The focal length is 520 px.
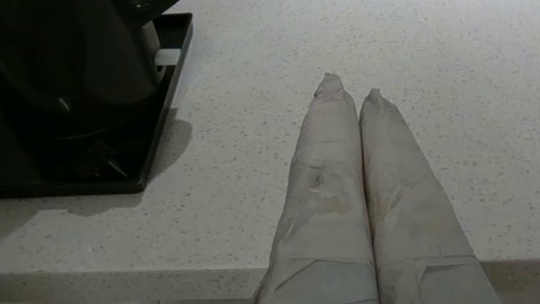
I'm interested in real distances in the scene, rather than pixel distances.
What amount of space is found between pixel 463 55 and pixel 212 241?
0.919 ft

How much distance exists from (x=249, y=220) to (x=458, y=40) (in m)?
0.27

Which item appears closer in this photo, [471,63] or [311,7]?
[471,63]

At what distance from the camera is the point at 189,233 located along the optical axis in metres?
0.35

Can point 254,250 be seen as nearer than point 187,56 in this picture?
Yes

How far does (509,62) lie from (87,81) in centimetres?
34.8

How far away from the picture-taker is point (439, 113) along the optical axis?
404 mm

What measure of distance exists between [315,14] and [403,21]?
90 mm

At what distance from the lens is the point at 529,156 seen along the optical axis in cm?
36.2

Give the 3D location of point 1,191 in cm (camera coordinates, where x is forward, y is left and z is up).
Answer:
(39.4, 19.3, -2.9)

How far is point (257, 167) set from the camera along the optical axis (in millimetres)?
388

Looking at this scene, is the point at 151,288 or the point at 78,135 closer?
the point at 151,288

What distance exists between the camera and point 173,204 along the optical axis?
1.225 ft

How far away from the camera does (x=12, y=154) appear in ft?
1.42

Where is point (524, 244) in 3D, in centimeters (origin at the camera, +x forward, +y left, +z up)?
(31.2, -16.0, -5.8)

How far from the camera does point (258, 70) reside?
0.47 m

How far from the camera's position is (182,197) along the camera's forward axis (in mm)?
377

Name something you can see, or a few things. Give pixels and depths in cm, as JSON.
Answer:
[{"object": "tray", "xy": [148, 138], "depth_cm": 41.2}]
